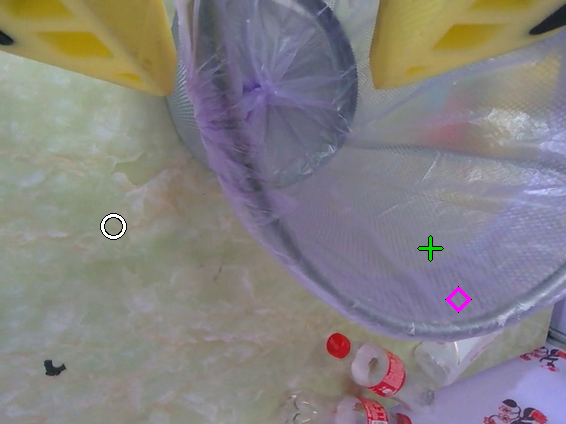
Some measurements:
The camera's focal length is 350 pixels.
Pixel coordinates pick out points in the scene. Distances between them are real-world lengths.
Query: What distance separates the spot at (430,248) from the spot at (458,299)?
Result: 5.2 centimeters
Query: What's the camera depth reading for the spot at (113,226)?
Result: 34.1 centimeters
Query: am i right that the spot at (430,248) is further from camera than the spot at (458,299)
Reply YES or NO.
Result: YES
